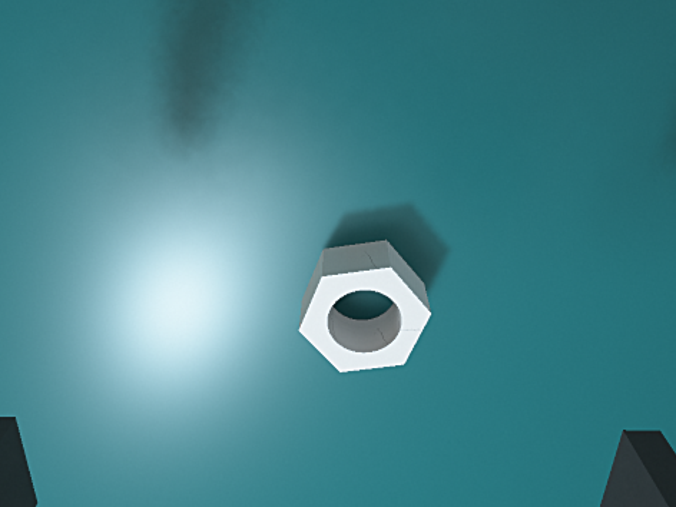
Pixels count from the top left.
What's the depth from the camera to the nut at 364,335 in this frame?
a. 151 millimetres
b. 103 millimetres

a

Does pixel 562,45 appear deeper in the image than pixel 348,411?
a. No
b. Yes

a

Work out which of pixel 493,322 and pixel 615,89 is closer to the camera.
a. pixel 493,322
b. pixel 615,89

b

